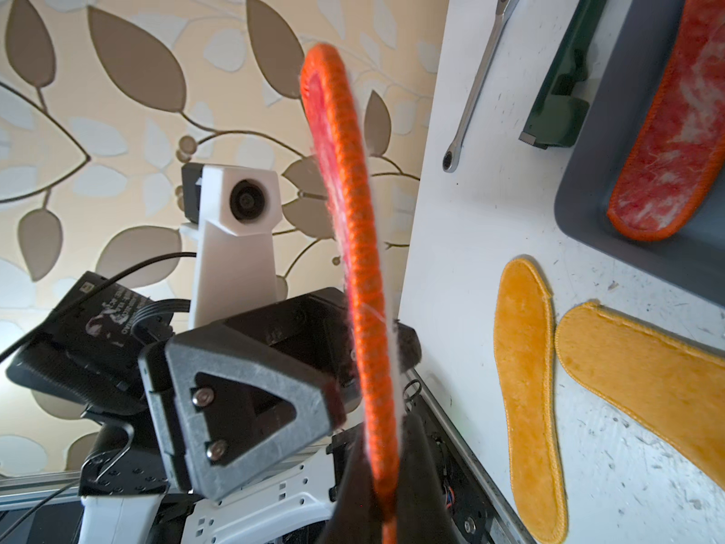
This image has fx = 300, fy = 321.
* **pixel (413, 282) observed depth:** 545 mm
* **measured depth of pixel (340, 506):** 67 mm
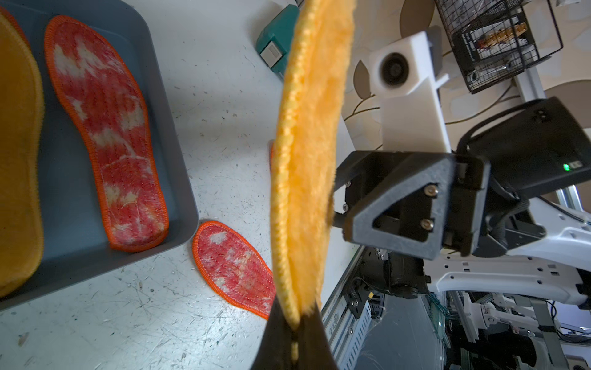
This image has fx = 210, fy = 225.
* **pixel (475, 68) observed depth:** 419 mm
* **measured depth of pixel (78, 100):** 207 mm
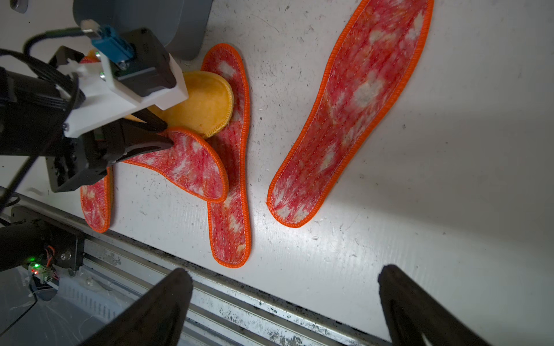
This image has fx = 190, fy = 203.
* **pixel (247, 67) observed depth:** 223 mm
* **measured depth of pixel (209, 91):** 220 mm
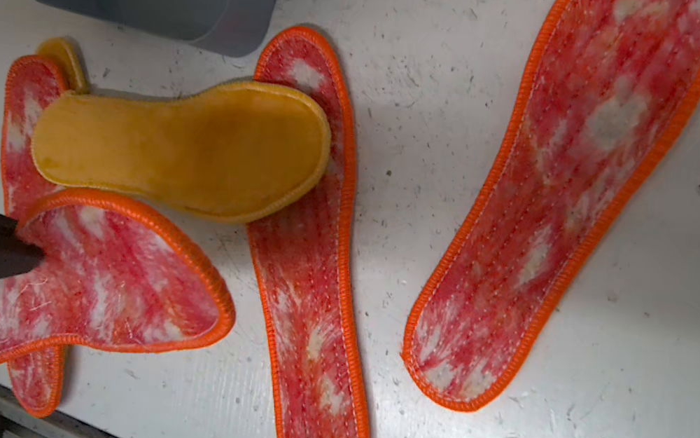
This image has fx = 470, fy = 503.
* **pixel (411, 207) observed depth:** 246 mm
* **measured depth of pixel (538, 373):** 212 mm
